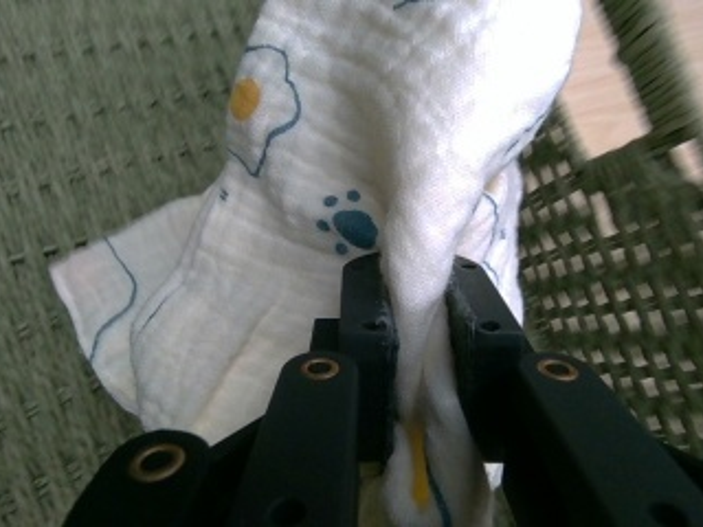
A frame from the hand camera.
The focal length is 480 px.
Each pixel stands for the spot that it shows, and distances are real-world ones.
range the spot at (302, 181) to the spot at (23, 301)	119 mm
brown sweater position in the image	not in the image
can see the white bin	no
